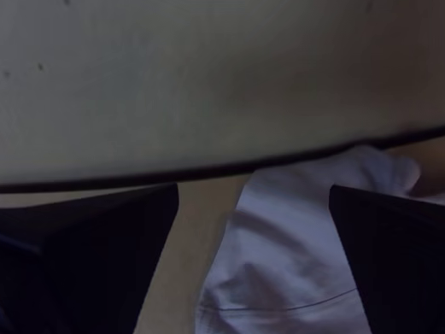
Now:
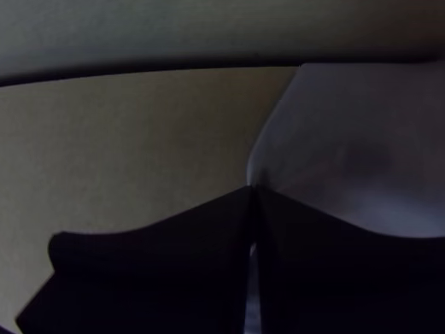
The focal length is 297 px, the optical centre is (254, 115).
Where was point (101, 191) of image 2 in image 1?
hidden
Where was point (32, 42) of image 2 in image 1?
[83, 164]
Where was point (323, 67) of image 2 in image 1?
[267, 172]
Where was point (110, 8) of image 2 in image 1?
[140, 150]
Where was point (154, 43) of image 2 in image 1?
[166, 165]
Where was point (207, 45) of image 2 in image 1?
[198, 163]
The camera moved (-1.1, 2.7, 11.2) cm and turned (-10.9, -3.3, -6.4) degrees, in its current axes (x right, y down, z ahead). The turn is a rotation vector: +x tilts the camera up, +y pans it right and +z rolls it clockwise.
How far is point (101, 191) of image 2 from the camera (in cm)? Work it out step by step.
In image 1: hidden, so can't triangulate
Depth ≈ 12.0 cm
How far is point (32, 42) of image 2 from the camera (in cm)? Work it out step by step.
In image 1: (83, 164)
Lens distortion: too large to triangulate
Depth ≈ 13.9 cm
